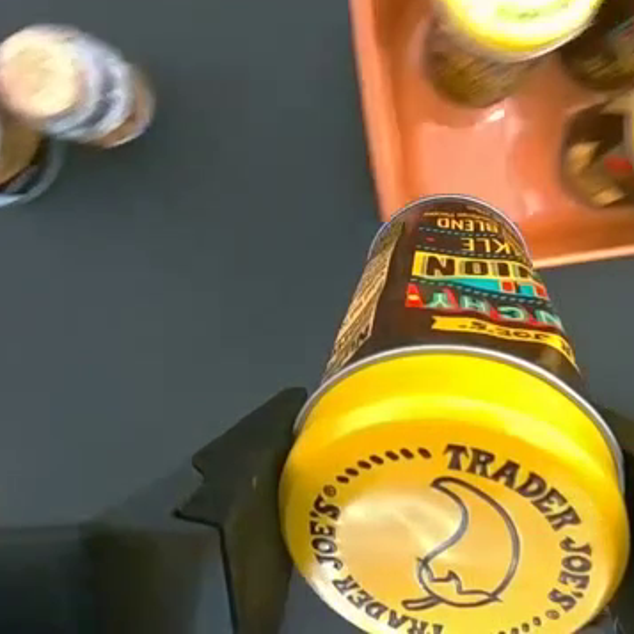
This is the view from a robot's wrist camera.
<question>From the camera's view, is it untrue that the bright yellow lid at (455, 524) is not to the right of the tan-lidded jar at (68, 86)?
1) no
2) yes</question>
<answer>2</answer>
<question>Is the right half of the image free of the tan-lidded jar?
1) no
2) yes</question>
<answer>2</answer>
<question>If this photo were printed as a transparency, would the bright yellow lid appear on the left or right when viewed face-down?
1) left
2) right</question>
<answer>1</answer>
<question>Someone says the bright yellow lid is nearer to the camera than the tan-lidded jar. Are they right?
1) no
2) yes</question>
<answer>2</answer>
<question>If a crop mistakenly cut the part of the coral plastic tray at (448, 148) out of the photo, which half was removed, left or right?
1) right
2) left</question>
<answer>1</answer>
